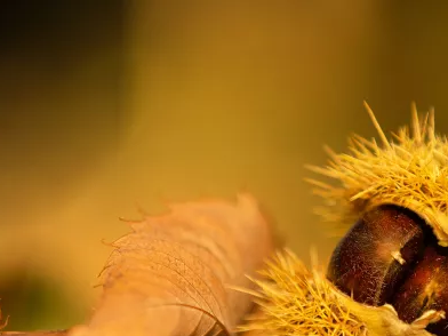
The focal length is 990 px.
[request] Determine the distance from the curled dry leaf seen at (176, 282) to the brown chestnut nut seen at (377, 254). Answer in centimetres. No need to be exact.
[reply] 4 centimetres
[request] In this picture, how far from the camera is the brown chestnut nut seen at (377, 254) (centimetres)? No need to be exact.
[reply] 20 centimetres
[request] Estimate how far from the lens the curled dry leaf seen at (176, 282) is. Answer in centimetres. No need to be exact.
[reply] 19 centimetres
